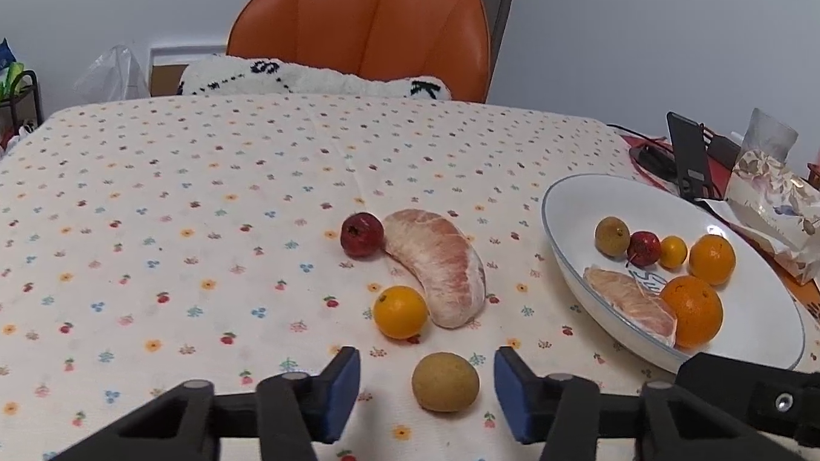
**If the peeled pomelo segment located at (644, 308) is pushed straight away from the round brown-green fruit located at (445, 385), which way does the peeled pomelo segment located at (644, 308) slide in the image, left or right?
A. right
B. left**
A. right

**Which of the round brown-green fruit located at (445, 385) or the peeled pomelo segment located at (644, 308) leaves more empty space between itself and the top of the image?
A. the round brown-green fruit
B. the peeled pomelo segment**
A. the round brown-green fruit

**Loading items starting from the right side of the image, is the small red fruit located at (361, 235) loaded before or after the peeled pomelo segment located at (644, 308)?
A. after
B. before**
A. after

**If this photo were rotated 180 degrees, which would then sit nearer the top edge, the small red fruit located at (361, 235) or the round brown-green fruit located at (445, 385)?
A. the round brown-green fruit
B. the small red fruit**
A. the round brown-green fruit

